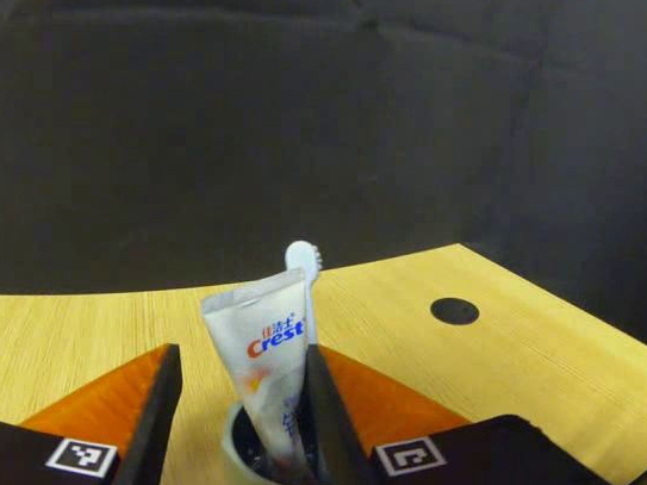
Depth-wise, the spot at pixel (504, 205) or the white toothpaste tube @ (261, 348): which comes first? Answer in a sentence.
Measured from the camera, the closer of the spot at pixel (504, 205) and the white toothpaste tube @ (261, 348) is the white toothpaste tube @ (261, 348).
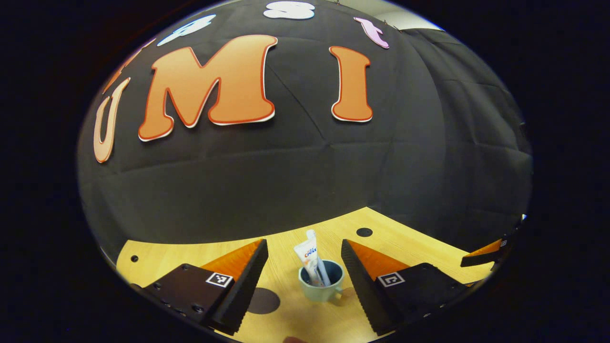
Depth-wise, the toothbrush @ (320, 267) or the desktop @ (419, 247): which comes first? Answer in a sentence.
Measured from the camera, the closer of the toothbrush @ (320, 267) and the desktop @ (419, 247) is the toothbrush.
